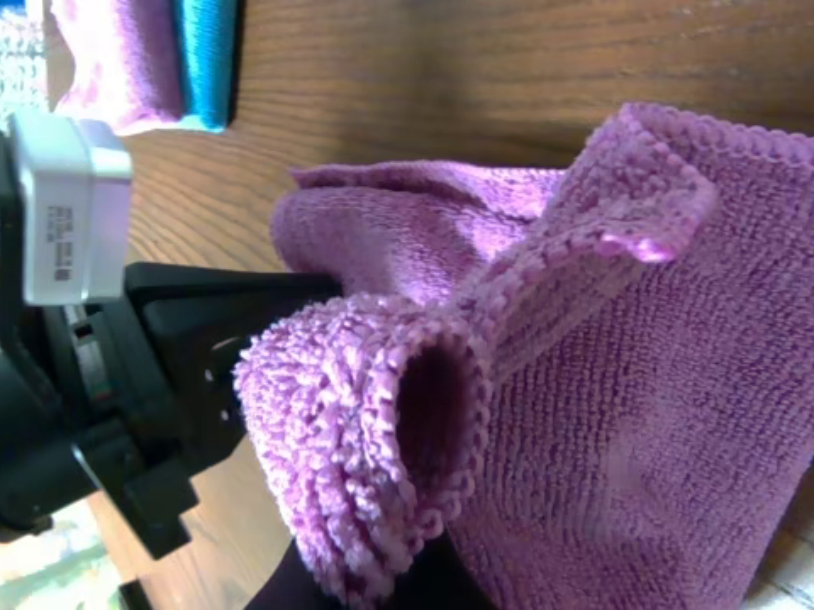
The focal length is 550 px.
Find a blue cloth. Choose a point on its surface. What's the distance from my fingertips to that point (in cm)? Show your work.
Where the fingertips would meet: pixel (361, 504), depth ≈ 9.5 cm
Blue cloth: pixel (204, 116), depth ≈ 30.5 cm
Forward = object depth - fingertip depth = 30.5 - 9.5 = 21.0 cm
Right of the fingertips ≈ -8.8 cm
Down from the fingertips ≈ -13.9 cm
Distance = √(forward² + right² + down²) = √(21.0² + (-8.8)² + (-13.9)²) = 26.7 cm
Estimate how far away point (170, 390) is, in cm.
17.1
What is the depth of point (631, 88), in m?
0.139
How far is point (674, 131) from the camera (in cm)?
10.8
